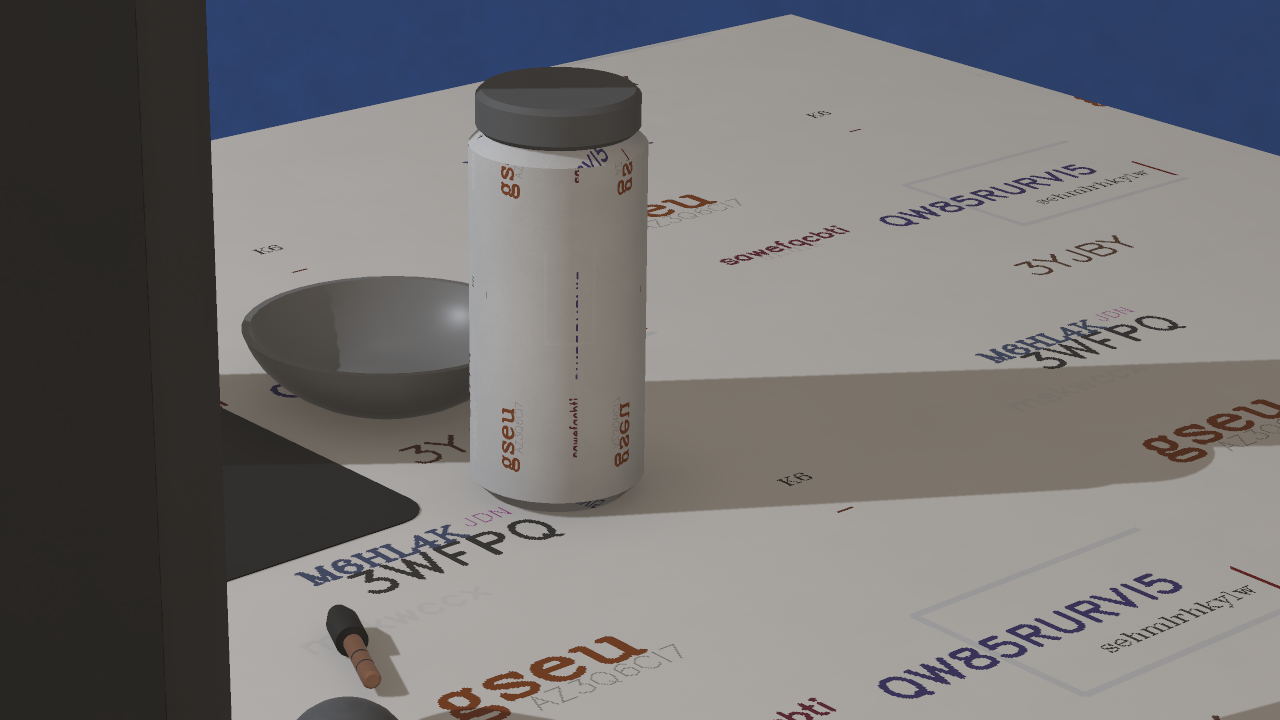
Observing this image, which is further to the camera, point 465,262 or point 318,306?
point 465,262

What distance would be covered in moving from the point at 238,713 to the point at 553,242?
0.212 metres

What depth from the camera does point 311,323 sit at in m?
1.311

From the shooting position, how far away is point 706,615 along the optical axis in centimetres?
109.9

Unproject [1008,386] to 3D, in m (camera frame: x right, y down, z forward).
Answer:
(0.148, 0.011, 1.303)

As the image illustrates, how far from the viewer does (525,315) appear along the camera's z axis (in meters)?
1.148

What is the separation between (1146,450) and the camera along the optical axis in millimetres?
1241

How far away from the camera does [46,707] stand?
55.0 cm

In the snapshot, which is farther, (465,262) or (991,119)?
(991,119)

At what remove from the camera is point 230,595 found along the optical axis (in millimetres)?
1109

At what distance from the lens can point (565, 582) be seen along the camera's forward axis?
112.2 centimetres

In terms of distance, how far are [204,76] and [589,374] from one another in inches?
25.48

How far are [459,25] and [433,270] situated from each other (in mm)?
2888

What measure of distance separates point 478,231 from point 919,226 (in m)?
0.389

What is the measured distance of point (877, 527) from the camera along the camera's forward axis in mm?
1170

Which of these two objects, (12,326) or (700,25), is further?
(700,25)

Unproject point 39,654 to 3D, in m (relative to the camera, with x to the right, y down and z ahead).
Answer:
(-0.101, 0.050, 0.547)
